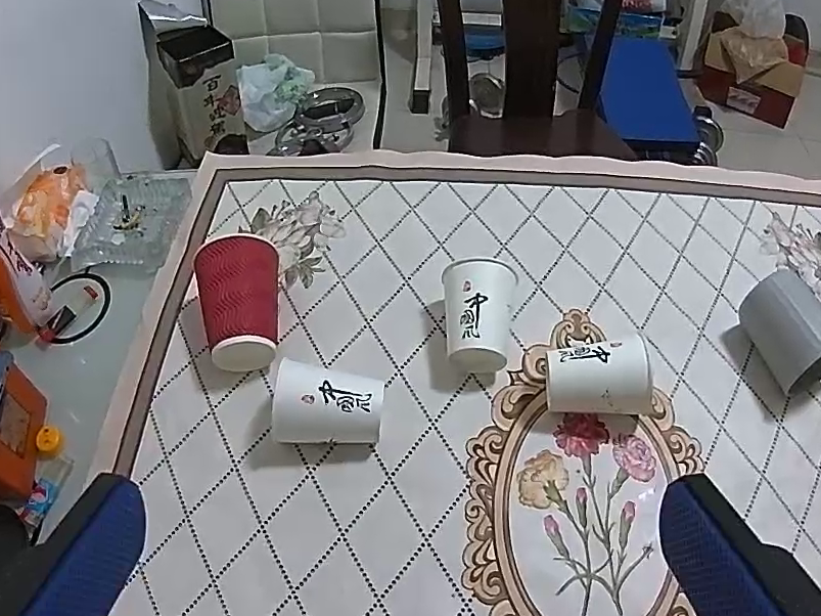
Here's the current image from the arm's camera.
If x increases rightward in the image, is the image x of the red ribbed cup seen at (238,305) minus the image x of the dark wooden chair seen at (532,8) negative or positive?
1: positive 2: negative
2
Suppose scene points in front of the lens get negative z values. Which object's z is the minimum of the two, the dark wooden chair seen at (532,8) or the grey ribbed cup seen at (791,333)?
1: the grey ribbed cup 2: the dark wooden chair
2
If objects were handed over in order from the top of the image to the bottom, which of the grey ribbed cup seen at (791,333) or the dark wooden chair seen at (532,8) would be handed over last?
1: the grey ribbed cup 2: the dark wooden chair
1
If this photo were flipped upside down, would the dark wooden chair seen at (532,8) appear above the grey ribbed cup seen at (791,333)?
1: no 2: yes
1
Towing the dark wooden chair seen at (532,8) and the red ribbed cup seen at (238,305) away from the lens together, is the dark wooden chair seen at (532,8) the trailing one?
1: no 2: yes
1
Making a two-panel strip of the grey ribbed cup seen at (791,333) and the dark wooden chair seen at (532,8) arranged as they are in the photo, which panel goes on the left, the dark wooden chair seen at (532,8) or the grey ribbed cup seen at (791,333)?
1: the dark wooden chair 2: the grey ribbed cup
1
